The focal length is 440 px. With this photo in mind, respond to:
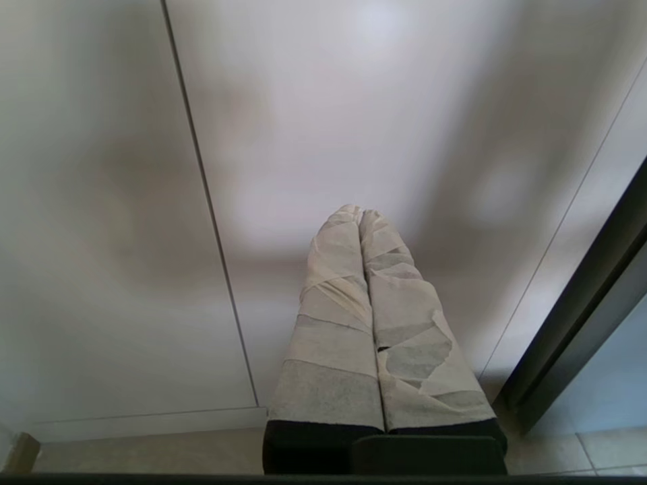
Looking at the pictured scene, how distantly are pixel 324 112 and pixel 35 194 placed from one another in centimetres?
32.5

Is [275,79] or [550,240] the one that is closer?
[275,79]

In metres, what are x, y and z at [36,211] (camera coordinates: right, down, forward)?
(-0.323, -0.035, 0.487)

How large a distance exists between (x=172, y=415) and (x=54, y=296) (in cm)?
42.6

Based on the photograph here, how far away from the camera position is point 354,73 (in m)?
0.41

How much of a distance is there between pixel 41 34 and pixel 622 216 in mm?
690

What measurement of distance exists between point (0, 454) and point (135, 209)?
2.435 ft

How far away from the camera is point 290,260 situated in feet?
1.92

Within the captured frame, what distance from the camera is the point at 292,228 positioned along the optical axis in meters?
0.54

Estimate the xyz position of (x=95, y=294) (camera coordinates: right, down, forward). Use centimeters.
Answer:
(-31.6, 7.1, 60.0)

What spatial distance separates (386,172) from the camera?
1.624ft

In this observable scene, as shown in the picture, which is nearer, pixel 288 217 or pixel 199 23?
pixel 199 23

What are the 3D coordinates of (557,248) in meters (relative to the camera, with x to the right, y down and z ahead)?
(0.334, 0.008, 0.624)

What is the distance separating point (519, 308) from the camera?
730 millimetres

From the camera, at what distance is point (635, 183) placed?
558 millimetres

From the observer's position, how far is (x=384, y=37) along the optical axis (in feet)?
1.27

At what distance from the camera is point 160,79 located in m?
0.39

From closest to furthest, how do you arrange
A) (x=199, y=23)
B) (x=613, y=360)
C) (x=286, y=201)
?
(x=199, y=23) < (x=286, y=201) < (x=613, y=360)

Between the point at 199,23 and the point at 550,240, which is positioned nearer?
the point at 199,23

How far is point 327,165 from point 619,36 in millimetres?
300

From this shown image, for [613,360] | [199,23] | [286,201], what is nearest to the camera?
[199,23]

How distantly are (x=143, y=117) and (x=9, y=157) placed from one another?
14.9 centimetres

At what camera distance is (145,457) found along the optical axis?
95.3 cm
